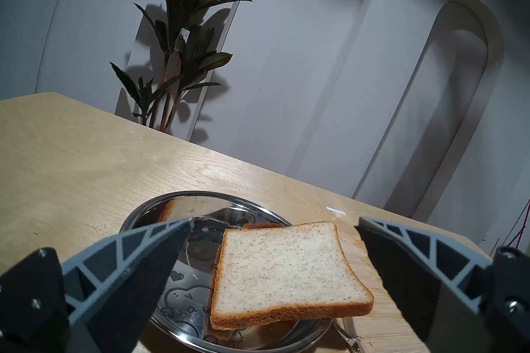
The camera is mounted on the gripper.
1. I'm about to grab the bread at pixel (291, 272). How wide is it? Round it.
12 centimeters
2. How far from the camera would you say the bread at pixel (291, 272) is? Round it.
22 centimeters
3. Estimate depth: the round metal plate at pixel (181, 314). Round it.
18 centimeters
